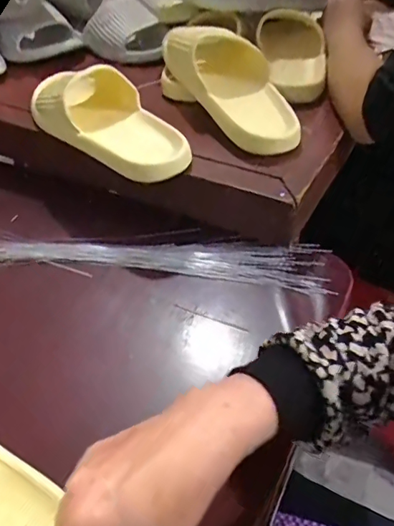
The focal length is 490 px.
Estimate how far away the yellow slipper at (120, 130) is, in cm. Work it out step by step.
Edges: (41, 82), (189, 165)
Physical size across the line of sight: about 20.0 cm
Size in the image = sqrt((189 - 41)^2 + (165 - 82)^2) = 170 px
Distance from the camera = focal length * physical size / size in the image = 490 * 20.0 / 170 = 57.6 cm
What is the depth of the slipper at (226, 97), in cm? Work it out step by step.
Edges: (183, 26), (293, 149)
Physical size across the line of sight: about 19.9 cm
Size in the image = sqrt((293 - 183)^2 + (149 - 26)^2) = 165 px
Distance from the camera = focal length * physical size / size in the image = 490 * 19.9 / 165 = 59.1 cm
